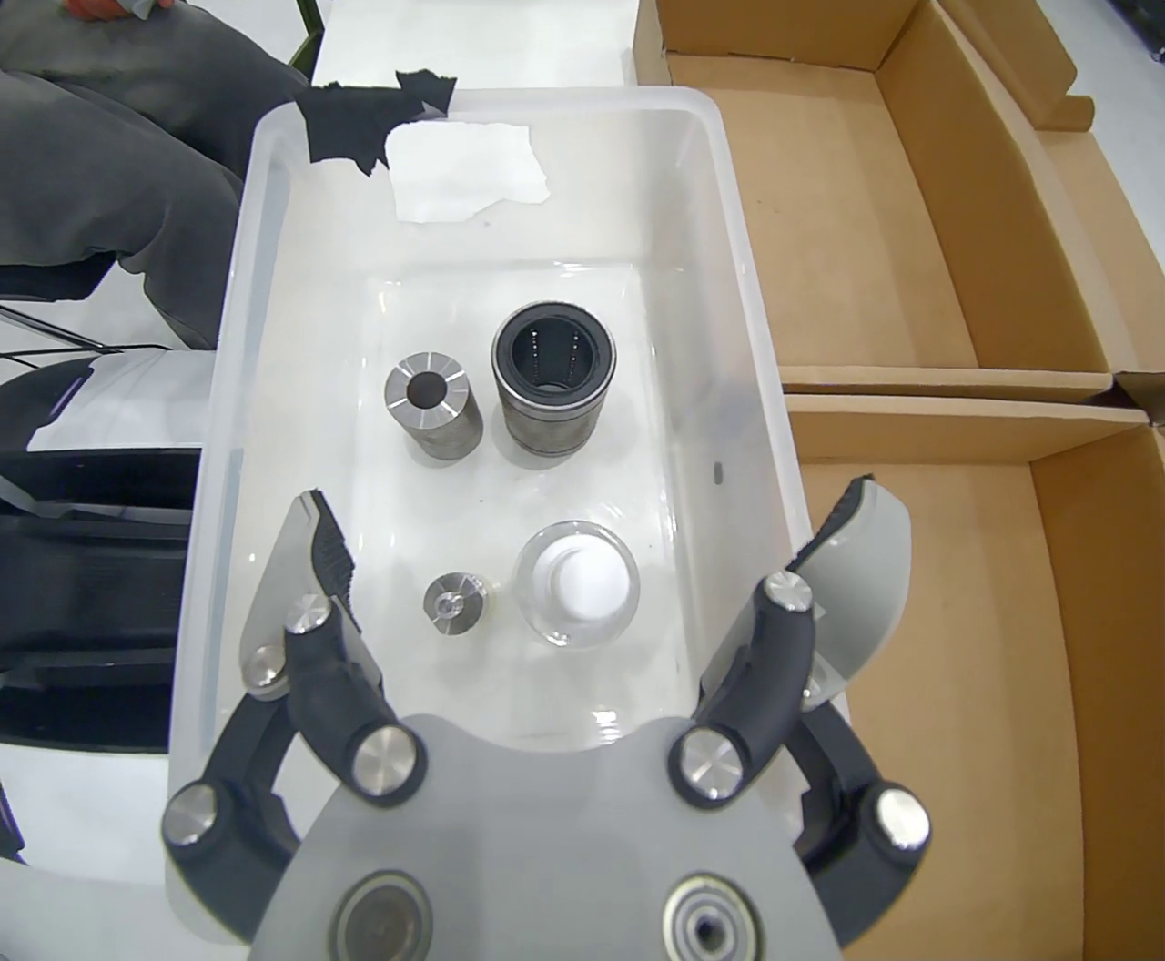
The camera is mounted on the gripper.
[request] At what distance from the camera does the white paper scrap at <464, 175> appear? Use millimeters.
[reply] The white paper scrap at <464, 175> sits about 210 millimeters away.
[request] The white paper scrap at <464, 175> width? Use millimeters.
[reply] Just about 44 millimeters.
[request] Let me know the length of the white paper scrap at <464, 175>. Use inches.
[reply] 2.8 inches, roughly.
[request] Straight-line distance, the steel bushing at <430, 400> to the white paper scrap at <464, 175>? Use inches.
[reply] I'd say 4.5 inches.
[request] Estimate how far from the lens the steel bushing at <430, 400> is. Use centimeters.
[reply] 20.2 centimeters.
